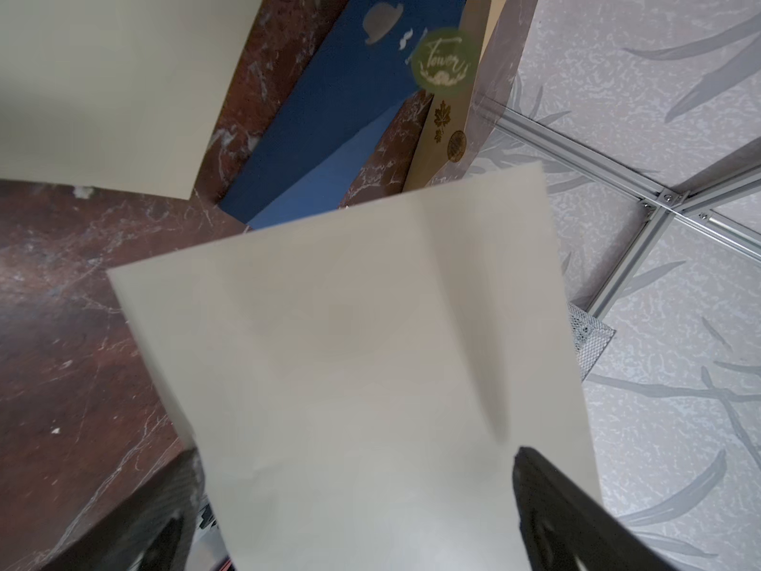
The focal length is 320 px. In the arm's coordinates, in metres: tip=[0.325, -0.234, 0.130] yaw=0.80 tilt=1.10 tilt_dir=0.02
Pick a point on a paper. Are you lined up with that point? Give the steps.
Paper: at (69, 92)
Going straight down, the gripper lands at: (335, 446)
Gap right in the image ≈ 0.025 m, ignoring height (the point only appears left of the landing spot because of the viewpoint)
Gap up in the image ≈ 0.048 m
Image right, in the arm's axes = (cos(yaw), sin(yaw)) = (cos(0.80), sin(0.80)) = (0.697, 0.717)
Image up, in the arm's axes = (-sin(yaw), cos(yaw)) = (-0.717, 0.697)
Move = gap right × image right + gap up × image up = 0.025 × (0.697, 0.717) + 0.048 × (-0.717, 0.697) = (-0.017, 0.051) m
New position = tip + move = (0.325, -0.234) + (-0.017, 0.051) = (0.308, -0.183) m
Length of the move = √((-0.017)² + 0.051²) = 0.054 m
Lined up (within 0.02 m)? 0.054 ≥ 0.02, so no
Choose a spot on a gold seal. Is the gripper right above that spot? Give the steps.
Gold seal: at (459, 139)
Going straight down, the gripper lands at: (335, 446)
Gap right in the image ≈ 0.240 m
Gap up in the image ≈ -0.099 m, ignoring height (the point only appears above the landing spot because of the viewpoint)
Image right, in the arm's axes = (cos(yaw), sin(yaw)) = (cos(0.80), sin(0.80)) = (0.697, 0.717)
Image up, in the arm's axes = (-sin(yaw), cos(yaw)) = (-0.717, 0.697)
Move = gap right × image right + gap up × image up = 0.240 × (0.697, 0.717) + (-0.099) × (-0.717, 0.697) = (0.238, 0.103) m
New position = tip + move = (0.325, -0.234) + (0.238, 0.103) = (0.563, -0.131) m
Length of the move = √(0.238² + 0.103²) = 0.259 m
Lined up (within 0.02 m)? 0.259 ≥ 0.02, so no
